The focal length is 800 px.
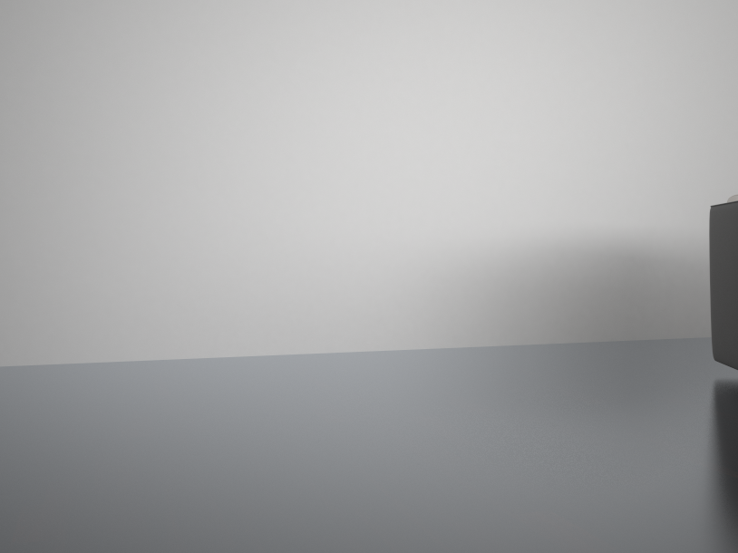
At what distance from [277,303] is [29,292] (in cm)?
104

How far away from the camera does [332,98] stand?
3.74m

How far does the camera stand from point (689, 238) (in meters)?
4.41

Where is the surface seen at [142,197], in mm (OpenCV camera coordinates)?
(-981, -347, 3493)

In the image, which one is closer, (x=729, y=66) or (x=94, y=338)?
(x=94, y=338)

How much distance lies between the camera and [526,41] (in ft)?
13.3

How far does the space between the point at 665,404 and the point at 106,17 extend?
2.72 m

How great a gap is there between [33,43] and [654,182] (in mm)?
3181

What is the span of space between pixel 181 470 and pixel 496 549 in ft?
2.50

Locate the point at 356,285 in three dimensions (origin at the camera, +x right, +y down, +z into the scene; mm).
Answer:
(-57, 38, 3808)

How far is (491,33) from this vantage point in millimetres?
3995

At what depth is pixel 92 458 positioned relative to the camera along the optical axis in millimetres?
1879

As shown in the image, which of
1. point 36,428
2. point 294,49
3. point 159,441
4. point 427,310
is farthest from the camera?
point 427,310

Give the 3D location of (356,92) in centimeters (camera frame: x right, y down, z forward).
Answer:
(-6, -88, 378)

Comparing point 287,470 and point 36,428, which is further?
point 36,428

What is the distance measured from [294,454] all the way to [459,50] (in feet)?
8.66

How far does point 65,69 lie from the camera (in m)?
3.38

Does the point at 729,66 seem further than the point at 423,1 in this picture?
Yes

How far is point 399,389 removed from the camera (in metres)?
2.78

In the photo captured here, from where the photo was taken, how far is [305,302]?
373 cm

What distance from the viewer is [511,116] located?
404cm

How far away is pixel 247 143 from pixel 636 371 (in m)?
1.94

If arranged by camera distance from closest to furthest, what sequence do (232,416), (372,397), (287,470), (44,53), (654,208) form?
(287,470) < (232,416) < (372,397) < (44,53) < (654,208)
